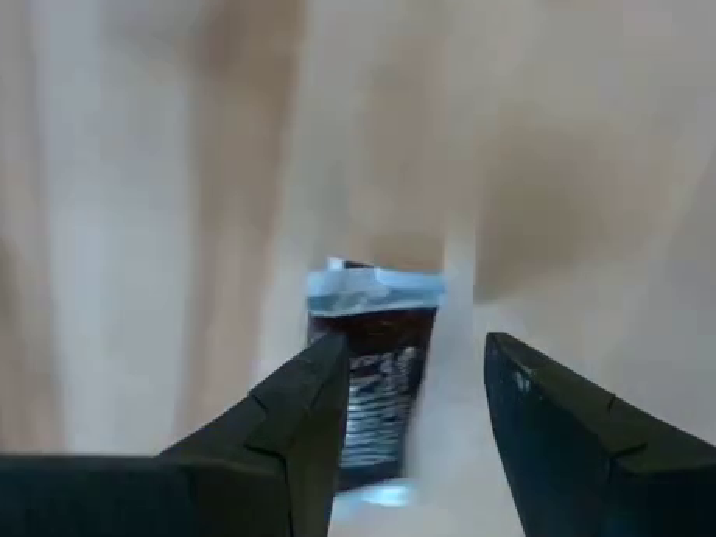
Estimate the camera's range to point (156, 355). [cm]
~14.1 cm.

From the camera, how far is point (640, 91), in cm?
~9.7 cm.

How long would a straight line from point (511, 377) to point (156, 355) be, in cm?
~9.9 cm.

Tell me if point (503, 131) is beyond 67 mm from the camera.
Yep.

